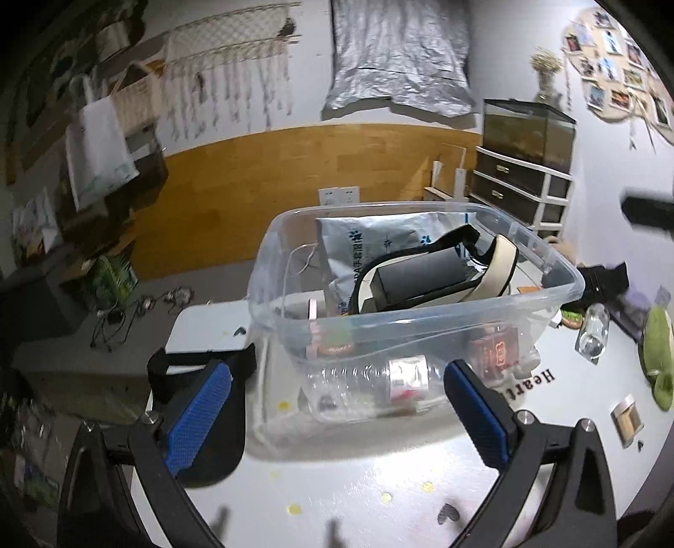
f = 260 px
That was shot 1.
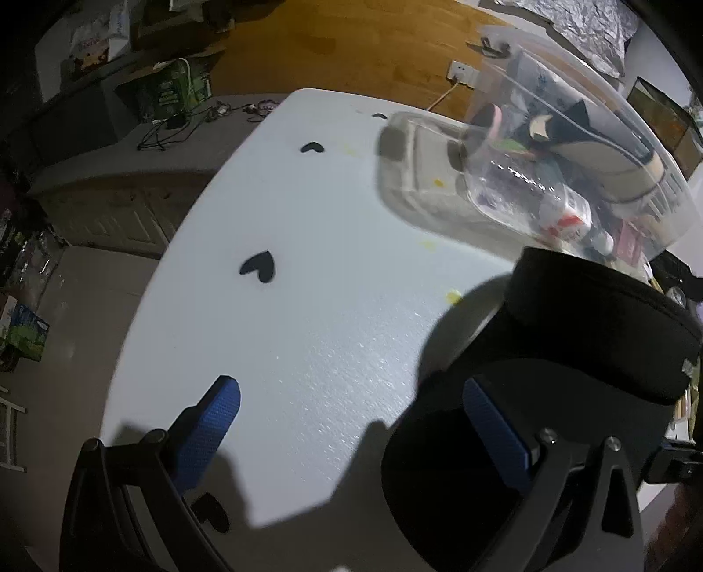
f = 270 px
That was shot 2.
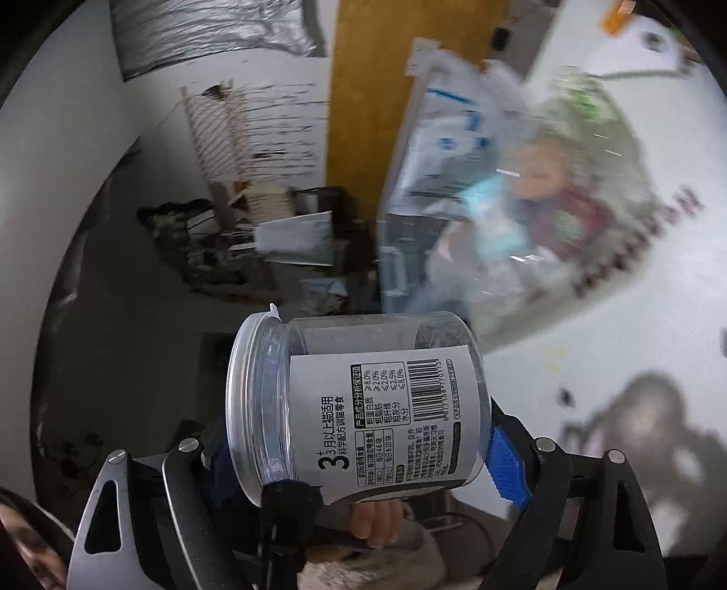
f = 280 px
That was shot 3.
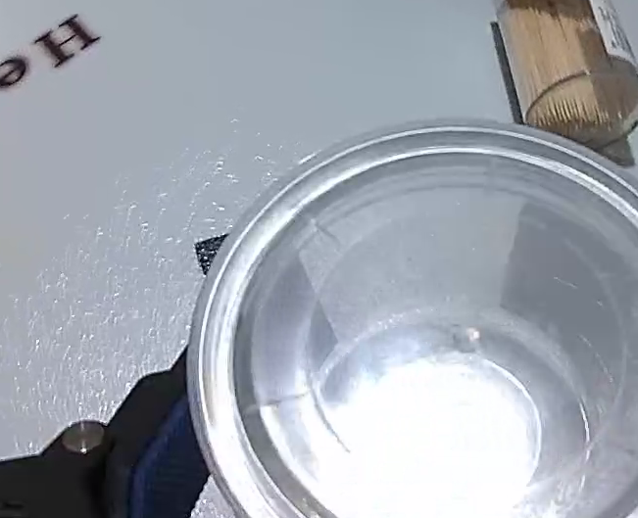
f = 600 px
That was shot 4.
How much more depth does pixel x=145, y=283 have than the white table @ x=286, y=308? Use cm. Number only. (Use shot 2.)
78.3
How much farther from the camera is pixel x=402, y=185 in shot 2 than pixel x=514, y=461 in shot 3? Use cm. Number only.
20.3
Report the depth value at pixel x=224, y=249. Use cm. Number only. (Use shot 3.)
162.1
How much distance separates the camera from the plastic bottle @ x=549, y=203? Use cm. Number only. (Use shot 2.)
23.2
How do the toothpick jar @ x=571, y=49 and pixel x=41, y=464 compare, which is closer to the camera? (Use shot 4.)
pixel x=41, y=464
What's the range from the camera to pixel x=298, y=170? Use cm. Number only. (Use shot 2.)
26.3
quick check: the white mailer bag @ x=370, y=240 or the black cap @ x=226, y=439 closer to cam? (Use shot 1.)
black cap
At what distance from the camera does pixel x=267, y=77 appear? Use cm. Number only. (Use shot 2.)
78.6
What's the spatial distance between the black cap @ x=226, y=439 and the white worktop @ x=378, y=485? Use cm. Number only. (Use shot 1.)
20.4
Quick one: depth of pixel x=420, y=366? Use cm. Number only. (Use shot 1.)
30.7
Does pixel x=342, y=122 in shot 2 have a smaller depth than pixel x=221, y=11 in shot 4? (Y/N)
N.
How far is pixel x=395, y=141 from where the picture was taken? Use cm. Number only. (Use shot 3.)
104.0
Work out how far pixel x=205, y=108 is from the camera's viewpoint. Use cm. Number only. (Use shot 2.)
75.8
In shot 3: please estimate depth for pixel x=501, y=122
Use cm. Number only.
28.8
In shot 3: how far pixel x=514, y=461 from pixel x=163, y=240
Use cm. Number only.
202.1
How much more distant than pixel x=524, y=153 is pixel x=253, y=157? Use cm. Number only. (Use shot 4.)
12.5
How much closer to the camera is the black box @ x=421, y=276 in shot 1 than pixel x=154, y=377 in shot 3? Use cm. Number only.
166.1
